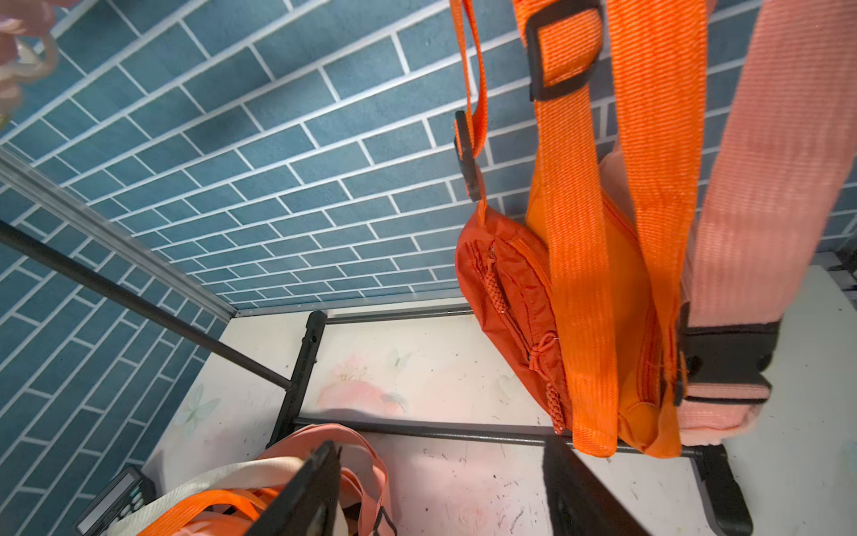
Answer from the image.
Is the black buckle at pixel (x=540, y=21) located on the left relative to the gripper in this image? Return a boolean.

false

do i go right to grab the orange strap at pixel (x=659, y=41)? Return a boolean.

true

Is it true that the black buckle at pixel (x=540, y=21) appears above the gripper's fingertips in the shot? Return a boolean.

true

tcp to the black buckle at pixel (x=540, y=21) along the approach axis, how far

3.4 inches

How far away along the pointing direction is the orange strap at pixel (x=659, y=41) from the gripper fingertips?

2.9 inches

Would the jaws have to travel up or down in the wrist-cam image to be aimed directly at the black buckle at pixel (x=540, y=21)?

up

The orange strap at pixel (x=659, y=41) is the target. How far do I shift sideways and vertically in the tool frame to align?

3.3 inches to the right, 4.4 inches up

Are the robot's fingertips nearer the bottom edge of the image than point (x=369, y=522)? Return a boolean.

false

